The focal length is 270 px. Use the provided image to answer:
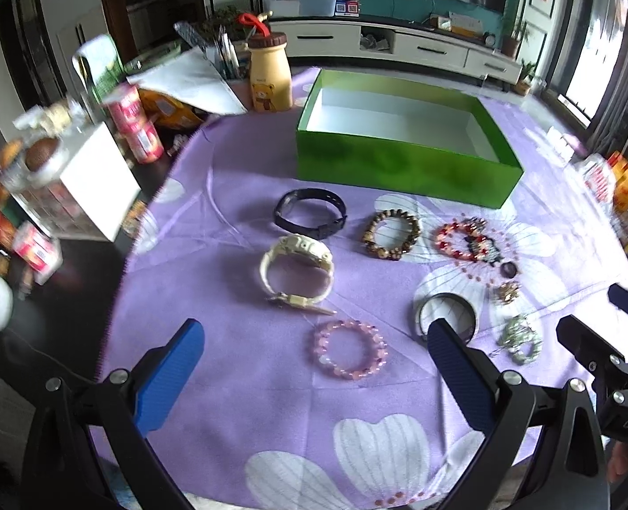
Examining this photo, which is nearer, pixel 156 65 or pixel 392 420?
pixel 392 420

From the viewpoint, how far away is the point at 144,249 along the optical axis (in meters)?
0.269

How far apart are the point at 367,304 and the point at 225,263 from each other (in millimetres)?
143

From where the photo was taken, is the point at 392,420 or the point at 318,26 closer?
the point at 392,420

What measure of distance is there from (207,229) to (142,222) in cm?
9.2

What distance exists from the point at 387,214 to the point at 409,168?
58 mm

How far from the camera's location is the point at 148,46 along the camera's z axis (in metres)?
1.918

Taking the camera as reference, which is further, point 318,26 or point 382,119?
point 318,26

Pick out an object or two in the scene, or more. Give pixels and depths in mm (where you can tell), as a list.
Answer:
- purple flowered cloth [235,374]: 206 mm
- pink bead bracelet [350,348]
- white watch [297,271]: 257 mm
- brown bead bracelet [392,234]
- yellow bear bottle [270,77]: 361 mm
- white drawer box [93,180]: 233 mm

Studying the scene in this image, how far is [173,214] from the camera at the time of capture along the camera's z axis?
293 mm

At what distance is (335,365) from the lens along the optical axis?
21.1 cm

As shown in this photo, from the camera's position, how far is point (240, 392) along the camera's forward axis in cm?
19.8

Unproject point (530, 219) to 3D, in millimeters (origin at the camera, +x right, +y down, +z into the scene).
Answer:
(311, -47, 296)

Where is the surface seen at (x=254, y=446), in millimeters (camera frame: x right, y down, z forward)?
(-47, 154, 173)

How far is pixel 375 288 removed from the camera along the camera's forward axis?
0.249 meters

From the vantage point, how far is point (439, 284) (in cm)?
25.0

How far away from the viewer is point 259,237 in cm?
27.7

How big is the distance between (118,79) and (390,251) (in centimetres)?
60.0
